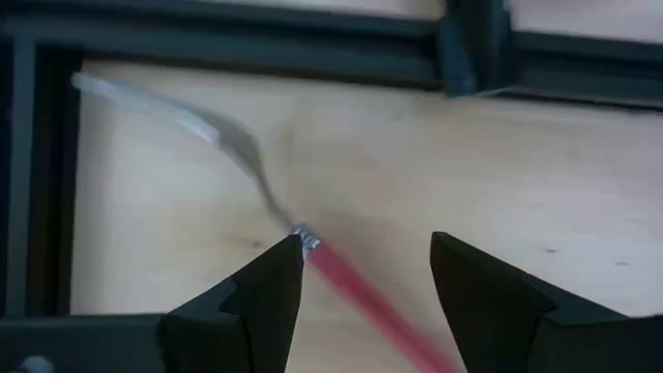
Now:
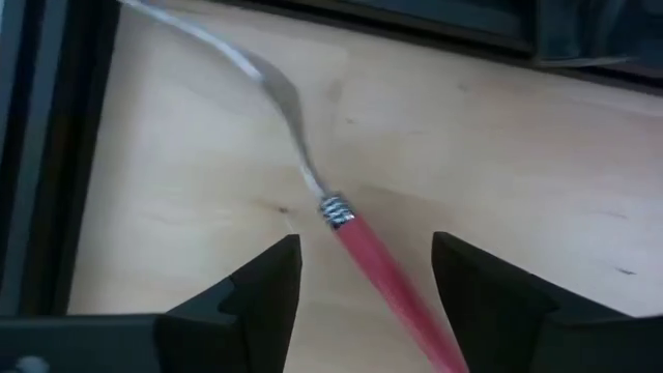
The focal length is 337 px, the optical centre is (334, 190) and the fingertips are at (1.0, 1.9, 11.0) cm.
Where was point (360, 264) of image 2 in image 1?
[333, 282]
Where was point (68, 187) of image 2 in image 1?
[55, 249]
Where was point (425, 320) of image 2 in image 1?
[399, 327]
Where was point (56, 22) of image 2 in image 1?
[26, 111]
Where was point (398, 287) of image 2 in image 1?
[370, 299]
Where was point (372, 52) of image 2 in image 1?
[314, 95]
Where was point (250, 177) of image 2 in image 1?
[220, 219]
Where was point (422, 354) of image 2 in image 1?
[403, 357]
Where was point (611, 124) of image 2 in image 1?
[526, 134]
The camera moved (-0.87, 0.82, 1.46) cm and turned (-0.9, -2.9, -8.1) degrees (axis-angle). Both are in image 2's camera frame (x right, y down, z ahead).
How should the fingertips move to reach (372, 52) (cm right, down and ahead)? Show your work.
Match in image 1: (314, 95)
Lens distortion: small
Without the rotation = (314, 95) rotated by (0.9, 2.9, 8.1) degrees = (345, 89)
Shift in y = 89 - 52 = 37 px
Pixels from centre = 89 - 190 = -101 px
Depth = (focal length * move down - pixels from centre * move ahead) / shift = (337 * 0.82 - (-101) * 1.46) / 37 = (276.34 - (-147.46)) / 37 = 423.8 / 37 = 11.5 cm
Right of the camera = (x - centre x) * depth / focal length = (372 - 334) * 11.5 / 337 = 1.3 cm
Down from the camera = (y - centre y) * depth / focal length = (52 - 190) * 11.5 / 337 = -4.7 cm
Offset = (right, down, depth) - fingertips = (1.3, -4.7, 11.5) - (1.0, 1.9, 11.0) = (0.3, -6.6, 0.5) cm
Is that point where the fingertips would close? no
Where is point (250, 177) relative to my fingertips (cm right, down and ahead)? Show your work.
Match in image 1: (220, 219)
Lens distortion: small
Without the rotation = (220, 219) rotated by (0.9, 2.9, 8.1) degrees = (236, 198)
Shift in y = 198 - 177 = 21 px
Pixels from centre = 198 - 190 = 8 px
Depth = (focal length * move down - pixels from centre * move ahead) / shift = (337 * 0.82 - 8 * 1.46) / 21 = (276.34 - 11.68) / 21 = 264.66 / 21 = 12.6 cm
Right of the camera = (x - centre x) * depth / focal length = (250 - 334) * 12.6 / 337 = -3.1 cm
Down from the camera = (y - centre y) * depth / focal length = (177 - 190) * 12.6 / 337 = -0.5 cm
Offset = (right, down, depth) - fingertips = (-3.1, -0.5, 12.6) - (1.0, 1.9, 11.0) = (-4.1, -2.4, 1.6) cm
Is that point where the fingertips would close? no
